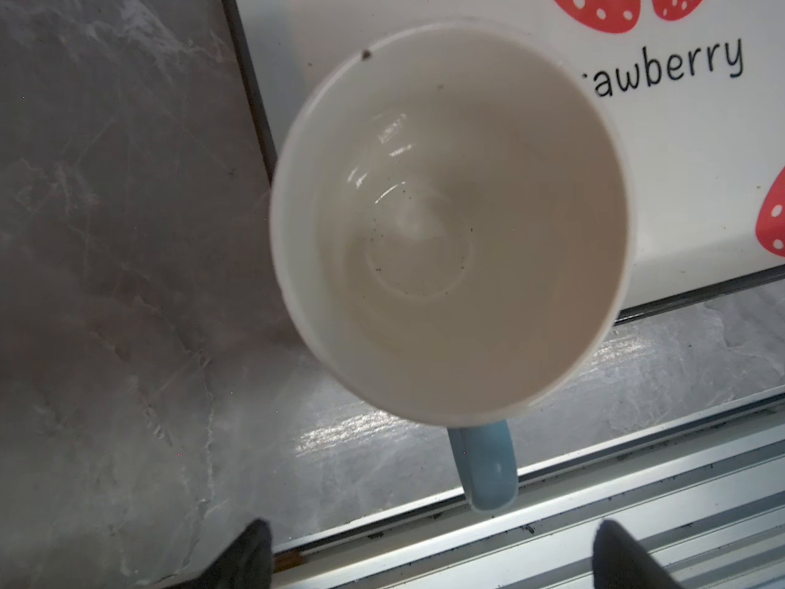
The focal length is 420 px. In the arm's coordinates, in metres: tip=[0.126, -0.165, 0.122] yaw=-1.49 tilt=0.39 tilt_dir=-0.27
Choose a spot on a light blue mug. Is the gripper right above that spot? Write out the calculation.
Light blue mug: at (451, 218)
Where the gripper would land: (398, 393)
Offset right in the image ≈ 0.023 m
Offset up in the image ≈ 0.077 m
Image right, in the arm's axes = (cos(yaw), sin(yaw)) = (cos(-1.49), sin(-1.49)) = (0.081, -0.997)
Image up, in the arm's axes = (-sin(yaw), cos(yaw)) = (0.997, 0.081)
Move = offset right × image right + offset up × image up = 0.023 × (0.081, -0.997) + 0.077 × (0.997, 0.081) = (0.079, -0.017) m
New position = tip + move = (0.126, -0.165) + (0.079, -0.017) = (0.205, -0.182) m
Length of the move = √(0.079² + (-0.017)²) = 0.081 m
Lined up (within 0.02 m)? 0.081 ≥ 0.02, so no
